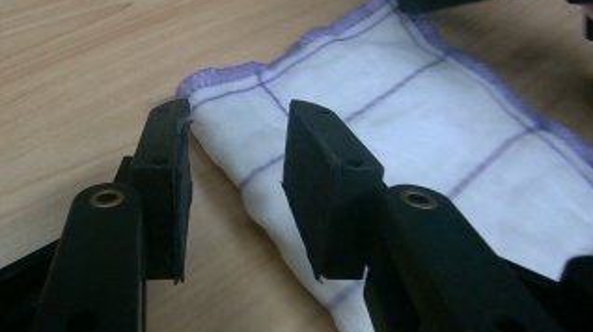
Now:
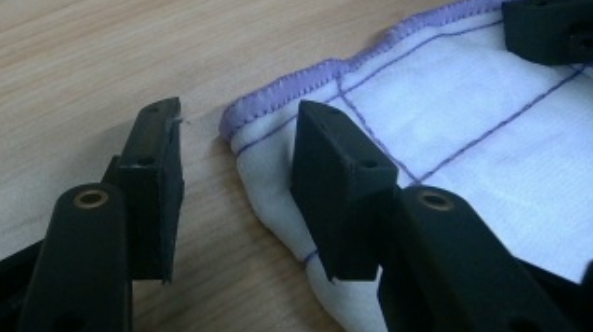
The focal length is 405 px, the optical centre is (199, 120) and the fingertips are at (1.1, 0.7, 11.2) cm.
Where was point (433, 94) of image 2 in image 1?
[329, 81]
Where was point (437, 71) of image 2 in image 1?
[331, 65]
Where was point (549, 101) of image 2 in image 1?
[416, 81]
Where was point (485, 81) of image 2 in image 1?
[368, 69]
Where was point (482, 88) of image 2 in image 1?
[365, 74]
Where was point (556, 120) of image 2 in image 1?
[420, 93]
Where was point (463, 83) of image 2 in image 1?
[351, 71]
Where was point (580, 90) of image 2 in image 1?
[440, 72]
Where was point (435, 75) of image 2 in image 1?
[330, 68]
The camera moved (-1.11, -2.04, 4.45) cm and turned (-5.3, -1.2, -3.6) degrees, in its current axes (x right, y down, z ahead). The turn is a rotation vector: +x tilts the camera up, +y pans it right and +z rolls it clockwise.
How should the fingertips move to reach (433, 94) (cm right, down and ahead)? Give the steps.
In image 1: (329, 81)
Lens distortion: small
With the camera's turn undone = (329, 81) rotated by (5.3, 1.2, 3.6) degrees = (344, 51)
Disparity in x = 344 − 433 = -89 px
Pixels from centre = 344 − 199 = 145 px
Depth = (focal length × move right − pixels from centre × move ahead) / disparity = (405 × (-1.11) − 145 × 4.45) / (-89) = (-449.55 − 645.25) / (-89) = -1094.8 / (-89) = 12.3 cm
Right of the camera = (x − centre x) × depth / focal length = (433 − 199) × 12.3 / 405 = 7.1 cm
Down from the camera = (y − centre y) × depth / focal length = (94 − 120) × 12.3 / 405 = -0.8 cm
From the fingertips = (right, down, depth) − fingertips = (7.1, -0.8, 12.3) − (1.1, 0.7, 11.2) = (6.0, -1.5, 1.1) cm
Would the fingertips close on that exact spot? no
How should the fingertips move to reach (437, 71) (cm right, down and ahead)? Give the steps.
In image 1: (331, 65)
Lens distortion: small
With the camera's turn undone = (331, 65) rotated by (5.3, 1.2, 3.6) degrees = (347, 35)
Disparity in x = 347 − 437 = -90 px
Pixels from centre = 347 − 199 = 148 px
Depth = (focal length × move right − pixels from centre × move ahead) / disparity = (405 × (-1.11) − 148 × 4.45) / (-90) = (-449.55 − 658.6) / (-90) = -1108.15 / (-90) = 12.3 cm
Right of the camera = (x − centre x) × depth / focal length = (437 − 199) × 12.3 / 405 = 7.2 cm
Down from the camera = (y − centre y) × depth / focal length = (71 − 120) × 12.3 / 405 = -1.5 cm
From the fingertips = (right, down, depth) − fingertips = (7.2, -1.5, 12.3) − (1.1, 0.7, 11.2) = (6.1, -2.2, 1.1) cm
Would the fingertips close on that exact spot? no
